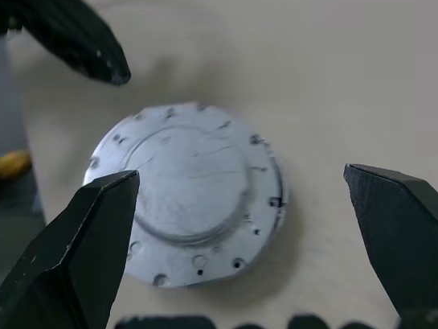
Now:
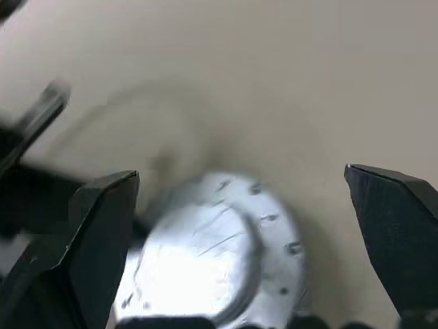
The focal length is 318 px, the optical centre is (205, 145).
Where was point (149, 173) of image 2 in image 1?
[143, 65]
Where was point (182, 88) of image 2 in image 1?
[199, 13]
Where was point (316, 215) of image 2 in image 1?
[269, 140]
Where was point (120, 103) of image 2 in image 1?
[138, 3]
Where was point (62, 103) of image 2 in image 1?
out of view
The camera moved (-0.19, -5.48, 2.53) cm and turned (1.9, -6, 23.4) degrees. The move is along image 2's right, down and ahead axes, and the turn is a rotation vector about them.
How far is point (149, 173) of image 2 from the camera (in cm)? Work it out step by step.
Match in image 1: (143, 65)
Lens distortion: small
Corrected for the turn = (143, 65) rotated by (-1.9, 6, -23.4) degrees = (153, 101)
Shift in y = 101 - 173 = -72 px
Pixels from centre = 101 - 145 = -44 px
Depth = (focal length * move down - pixels from centre * move ahead) / shift = (318 * (-5.48) - (-44) * 2.53) / (-72) = (-1742.64 - (-111.32)) / (-72) = -1631.32 / (-72) = 22.7 cm
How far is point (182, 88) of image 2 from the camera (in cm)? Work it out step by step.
Match in image 1: (199, 13)
Lens distortion: small
Corrected for the turn = (199, 13) rotated by (-1.9, 6, -23.4) degrees = (182, 32)
Shift in y = 32 - 88 = -56 px
Pixels from centre = 32 - 145 = -113 px
Depth = (focal length * move down - pixels from centre * move ahead) / shift = (318 * (-5.48) - (-113) * 2.53) / (-56) = (-1742.64 - (-285.89)) / (-56) = -1456.75 / (-56) = 26.0 cm
